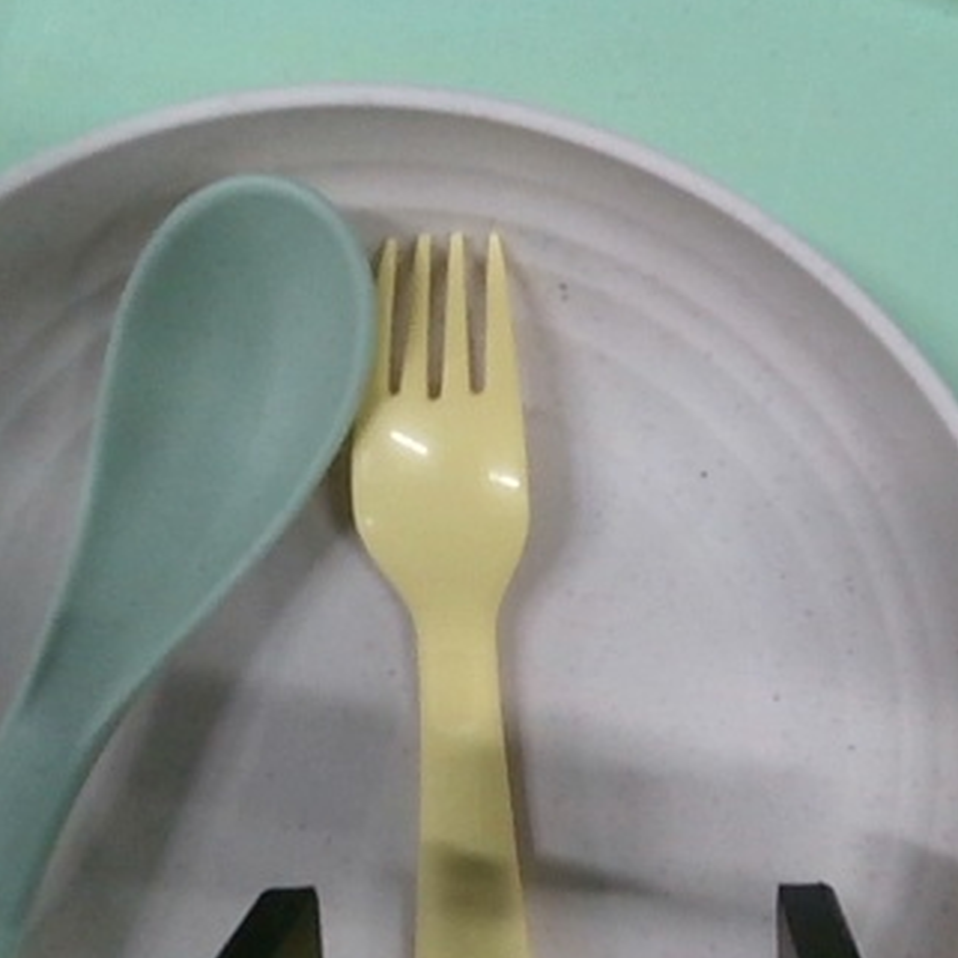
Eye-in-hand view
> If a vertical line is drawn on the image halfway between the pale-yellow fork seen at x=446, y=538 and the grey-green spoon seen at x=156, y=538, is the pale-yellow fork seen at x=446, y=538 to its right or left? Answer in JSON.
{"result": "right"}
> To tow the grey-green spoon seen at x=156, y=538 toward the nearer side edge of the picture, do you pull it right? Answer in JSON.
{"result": "no"}
